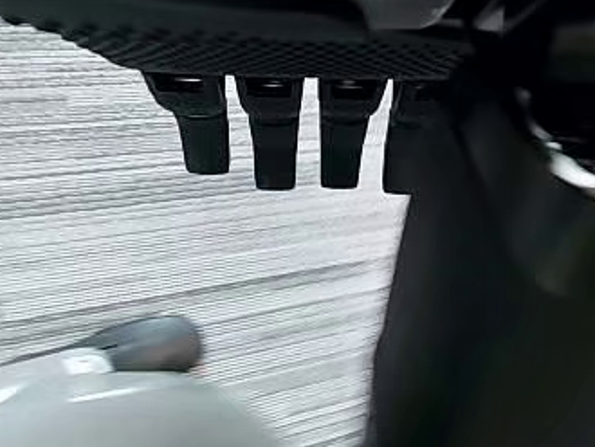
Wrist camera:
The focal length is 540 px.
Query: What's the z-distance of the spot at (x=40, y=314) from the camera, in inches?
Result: Roughly 22.6 in.
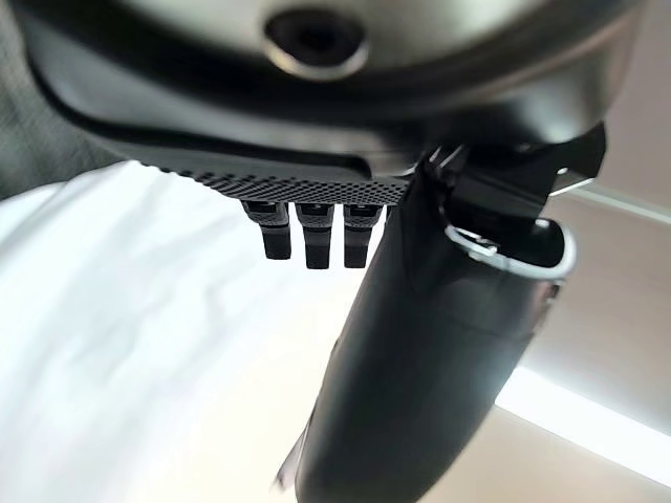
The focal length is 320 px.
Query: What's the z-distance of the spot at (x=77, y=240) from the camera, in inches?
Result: Roughly 10.6 in.
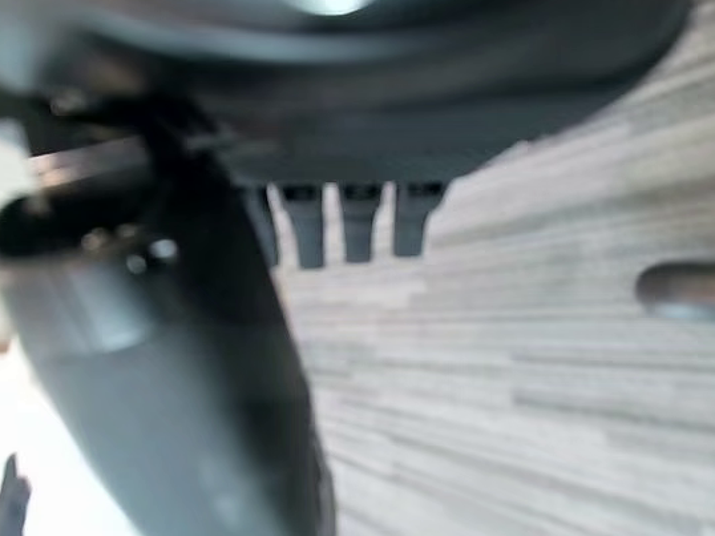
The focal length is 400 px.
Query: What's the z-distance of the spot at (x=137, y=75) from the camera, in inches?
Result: Roughly 1.8 in.
